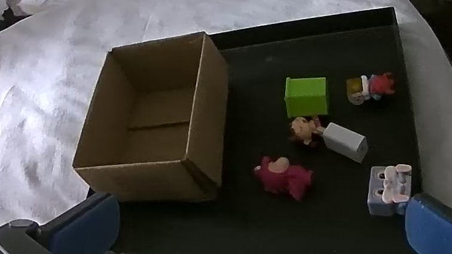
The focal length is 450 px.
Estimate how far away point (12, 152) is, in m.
0.650
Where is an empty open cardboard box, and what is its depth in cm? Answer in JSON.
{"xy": [153, 131], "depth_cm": 54.5}
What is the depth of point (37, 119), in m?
0.679
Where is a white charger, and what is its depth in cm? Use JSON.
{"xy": [346, 141], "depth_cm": 44.5}
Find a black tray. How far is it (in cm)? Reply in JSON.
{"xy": [297, 233], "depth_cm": 42.9}
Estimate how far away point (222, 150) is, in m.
0.490
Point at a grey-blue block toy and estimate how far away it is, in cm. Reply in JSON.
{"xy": [390, 189], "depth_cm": 39.4}
